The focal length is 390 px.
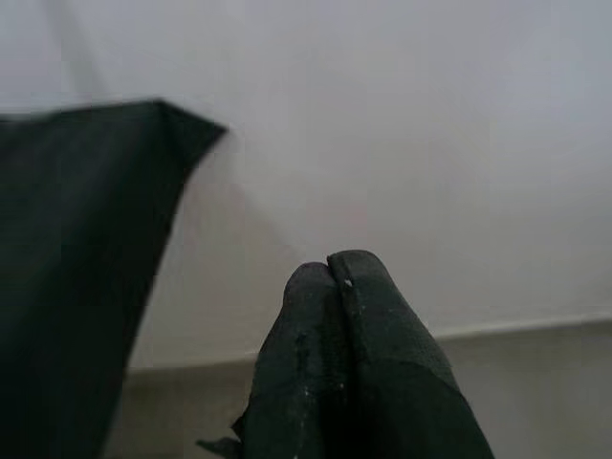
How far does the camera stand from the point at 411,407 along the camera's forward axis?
65 millimetres

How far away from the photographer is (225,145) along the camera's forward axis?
554 millimetres

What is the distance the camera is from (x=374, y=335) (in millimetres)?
66

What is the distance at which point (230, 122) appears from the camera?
53.9 cm

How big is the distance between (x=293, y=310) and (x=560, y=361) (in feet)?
3.256

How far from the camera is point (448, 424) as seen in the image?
0.065m

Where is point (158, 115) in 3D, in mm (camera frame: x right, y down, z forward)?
(-183, -137, 470)

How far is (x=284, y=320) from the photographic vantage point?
72 mm

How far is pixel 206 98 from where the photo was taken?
1.706 feet

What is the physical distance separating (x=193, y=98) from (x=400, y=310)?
0.516 m

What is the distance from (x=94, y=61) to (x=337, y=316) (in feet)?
1.773

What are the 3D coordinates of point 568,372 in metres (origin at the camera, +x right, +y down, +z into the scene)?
(0.562, 0.312, 0.840)

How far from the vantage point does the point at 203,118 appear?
512 mm

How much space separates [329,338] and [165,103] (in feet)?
1.613

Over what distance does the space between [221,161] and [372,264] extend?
0.518 m

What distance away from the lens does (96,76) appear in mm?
489

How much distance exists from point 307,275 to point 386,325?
0.022 m

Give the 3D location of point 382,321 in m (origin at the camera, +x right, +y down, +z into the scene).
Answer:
(0.012, 0.016, 0.066)
